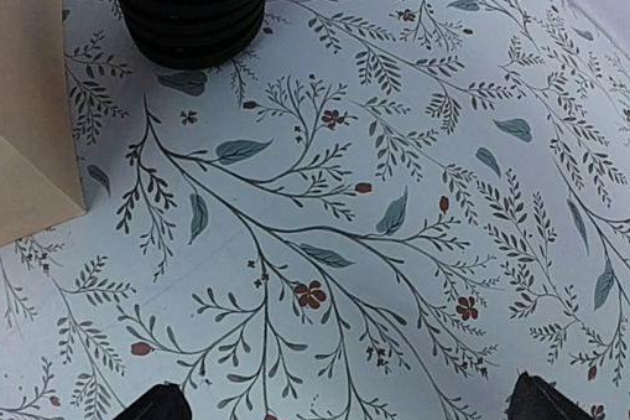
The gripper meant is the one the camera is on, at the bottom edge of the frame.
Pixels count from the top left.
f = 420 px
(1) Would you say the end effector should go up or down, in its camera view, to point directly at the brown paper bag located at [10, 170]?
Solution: Move up in the image.
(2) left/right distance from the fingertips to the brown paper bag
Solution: Should be 13.9 cm to the left.
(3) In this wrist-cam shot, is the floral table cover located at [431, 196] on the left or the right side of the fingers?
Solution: From what I can see, right.
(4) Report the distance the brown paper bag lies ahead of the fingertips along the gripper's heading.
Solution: 6.7 cm.
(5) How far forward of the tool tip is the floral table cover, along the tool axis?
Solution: Roughly 16.2 cm.
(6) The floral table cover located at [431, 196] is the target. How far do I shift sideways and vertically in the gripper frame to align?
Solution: It's 5.3 cm to the right and 2.1 cm down.
